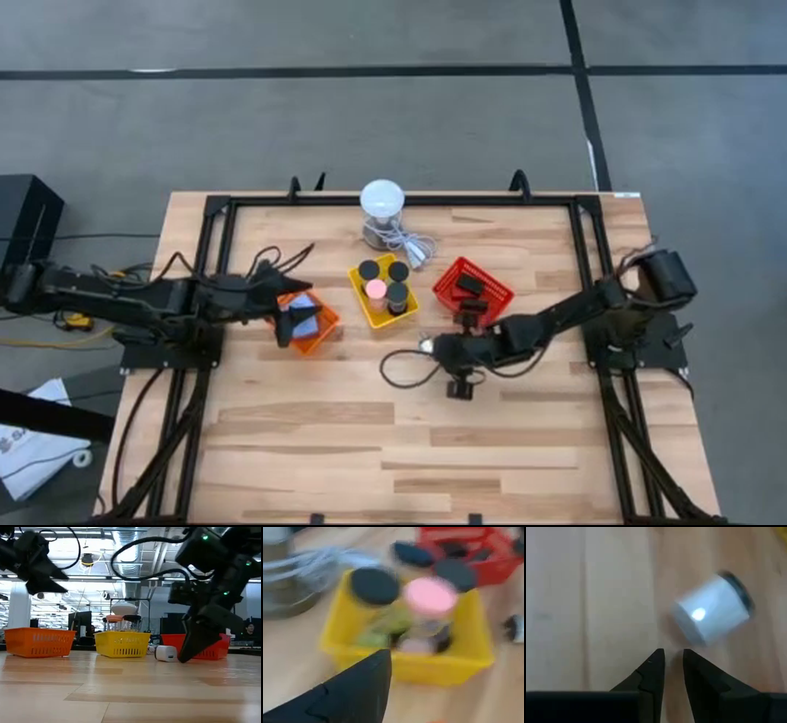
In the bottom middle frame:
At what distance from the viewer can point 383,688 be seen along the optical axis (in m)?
0.10

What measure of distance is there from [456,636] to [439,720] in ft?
0.34

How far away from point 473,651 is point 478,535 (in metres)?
0.27

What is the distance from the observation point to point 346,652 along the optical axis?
243 mm

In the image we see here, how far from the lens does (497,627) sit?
361 millimetres

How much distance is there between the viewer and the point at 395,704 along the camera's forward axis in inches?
10.77

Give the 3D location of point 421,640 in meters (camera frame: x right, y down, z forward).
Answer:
(0.029, 0.015, 0.280)

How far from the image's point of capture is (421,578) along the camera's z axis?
0.25 m

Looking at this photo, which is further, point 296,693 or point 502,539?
point 502,539

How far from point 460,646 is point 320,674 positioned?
149mm

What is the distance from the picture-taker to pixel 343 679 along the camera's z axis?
3.16 inches

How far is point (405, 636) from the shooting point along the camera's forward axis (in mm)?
286

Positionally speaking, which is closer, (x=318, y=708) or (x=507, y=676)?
(x=318, y=708)

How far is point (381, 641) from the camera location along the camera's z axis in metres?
0.28

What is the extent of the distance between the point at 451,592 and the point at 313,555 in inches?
7.16

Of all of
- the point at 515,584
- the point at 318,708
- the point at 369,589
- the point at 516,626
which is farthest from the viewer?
the point at 515,584

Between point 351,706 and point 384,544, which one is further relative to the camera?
point 384,544

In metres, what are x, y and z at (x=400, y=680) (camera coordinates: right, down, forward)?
(0.008, 0.057, 0.291)

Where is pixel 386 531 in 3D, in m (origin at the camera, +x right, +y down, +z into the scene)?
(-0.011, -0.168, 0.502)

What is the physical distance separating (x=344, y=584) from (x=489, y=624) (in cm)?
19.7

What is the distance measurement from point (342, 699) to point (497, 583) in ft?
1.35

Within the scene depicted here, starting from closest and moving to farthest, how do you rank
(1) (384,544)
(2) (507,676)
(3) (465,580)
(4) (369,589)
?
(4) (369,589) → (3) (465,580) → (2) (507,676) → (1) (384,544)

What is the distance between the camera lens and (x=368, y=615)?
0.29m
